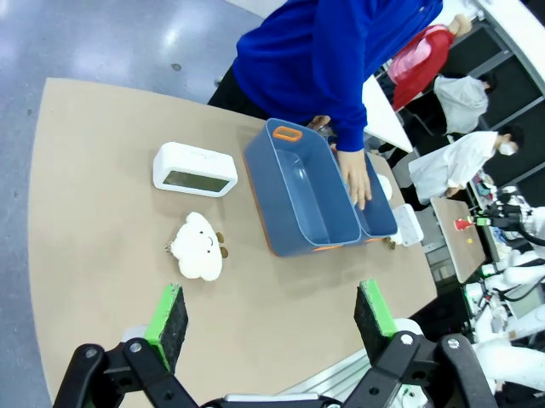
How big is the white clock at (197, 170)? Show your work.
Actual size ≈ 14.1 cm
Endpoints: (153, 163), (236, 176)
Size in the image = √((236 - 153)² + (176 - 163)²) = 84 px
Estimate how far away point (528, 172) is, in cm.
271.9
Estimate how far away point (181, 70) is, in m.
1.93
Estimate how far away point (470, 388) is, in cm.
6.6
